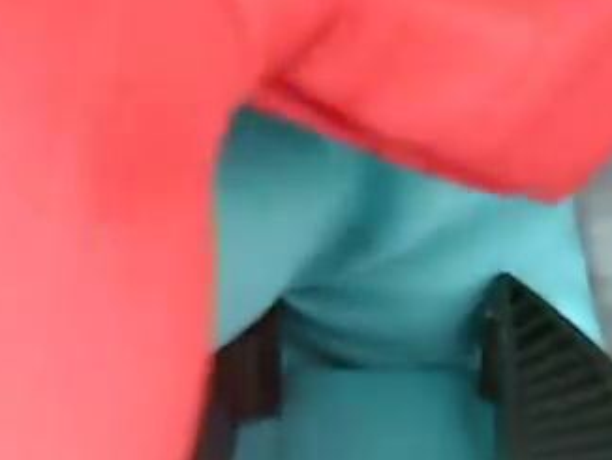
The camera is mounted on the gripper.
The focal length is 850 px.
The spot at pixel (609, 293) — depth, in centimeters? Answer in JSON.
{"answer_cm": 14.3}
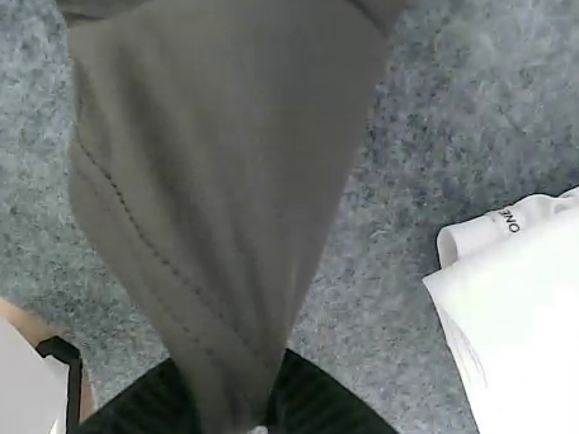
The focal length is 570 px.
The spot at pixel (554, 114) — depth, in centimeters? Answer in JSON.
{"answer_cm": 21.5}
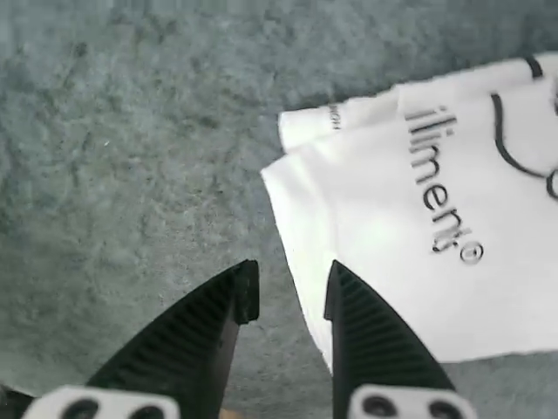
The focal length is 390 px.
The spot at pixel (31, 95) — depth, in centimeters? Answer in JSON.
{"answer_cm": 18.4}
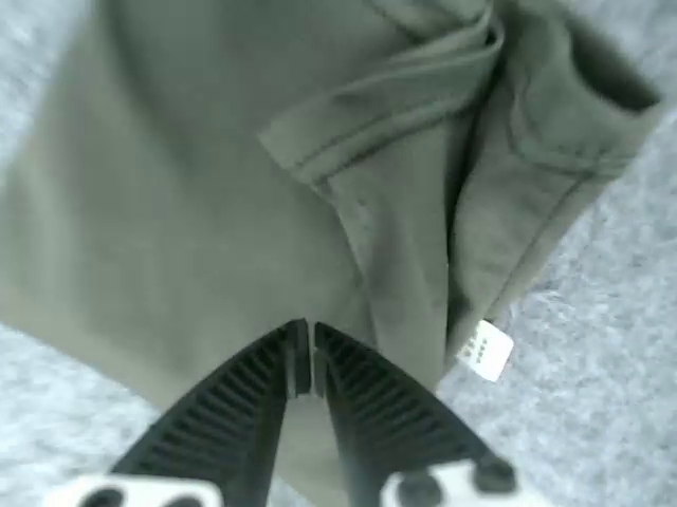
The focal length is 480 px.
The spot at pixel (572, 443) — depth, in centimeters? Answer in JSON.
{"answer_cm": 18.2}
